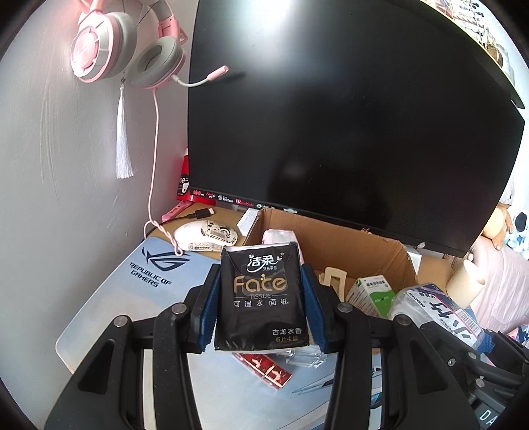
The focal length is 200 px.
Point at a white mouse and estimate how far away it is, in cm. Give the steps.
Location: (207, 236)
Opposite edges: (173, 235), (238, 236)
Size in the image = sqrt((238 - 173)**2 + (236 - 235)**2) = 65 px
Actual size ~ 12.0 cm
Distance = focal length * actual size / size in the image = 200 * 12.0 / 65 = 36.9 cm
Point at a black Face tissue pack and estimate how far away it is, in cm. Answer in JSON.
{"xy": [261, 297], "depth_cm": 10.1}
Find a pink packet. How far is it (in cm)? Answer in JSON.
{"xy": [279, 236], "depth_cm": 23.5}
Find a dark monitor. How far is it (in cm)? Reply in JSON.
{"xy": [347, 115], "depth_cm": 21.7}
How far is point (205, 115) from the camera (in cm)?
25.4
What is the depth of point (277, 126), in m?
0.25
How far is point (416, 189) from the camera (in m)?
0.25
